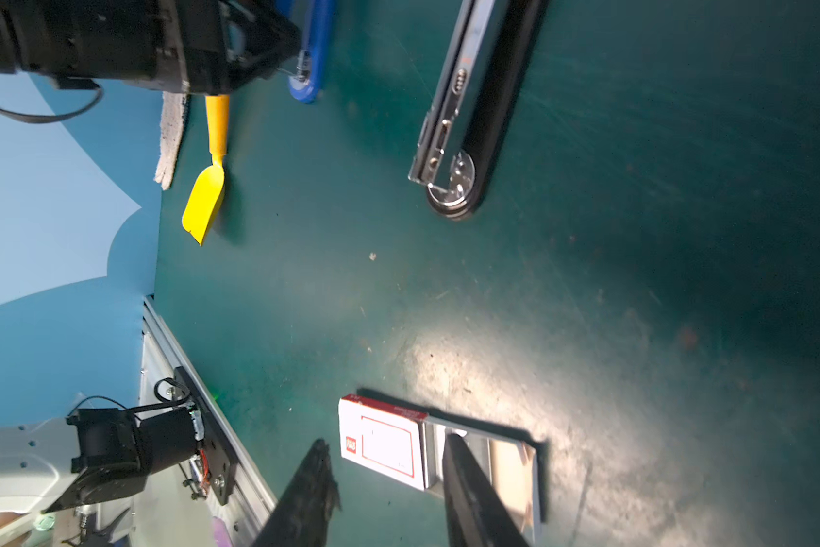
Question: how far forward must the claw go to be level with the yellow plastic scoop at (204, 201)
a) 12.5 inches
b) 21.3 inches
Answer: a

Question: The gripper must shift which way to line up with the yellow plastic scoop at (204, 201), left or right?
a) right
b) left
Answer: b

